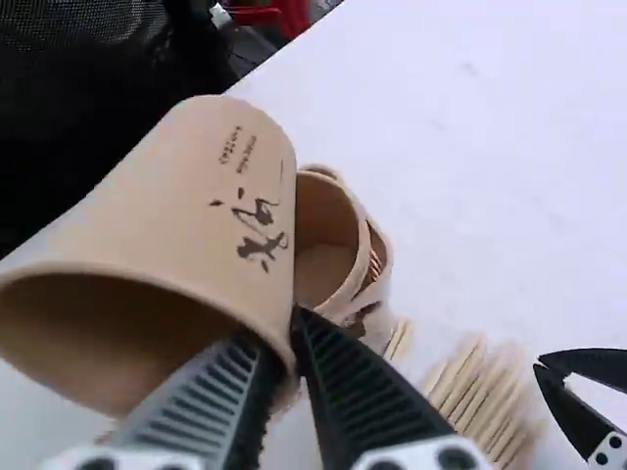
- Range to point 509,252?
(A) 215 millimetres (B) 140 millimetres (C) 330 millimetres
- C
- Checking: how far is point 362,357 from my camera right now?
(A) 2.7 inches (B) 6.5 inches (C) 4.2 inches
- C
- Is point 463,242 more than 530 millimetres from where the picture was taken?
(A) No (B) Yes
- A
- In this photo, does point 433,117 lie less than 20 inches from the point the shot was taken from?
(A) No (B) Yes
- B
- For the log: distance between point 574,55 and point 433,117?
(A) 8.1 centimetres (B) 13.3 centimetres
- B
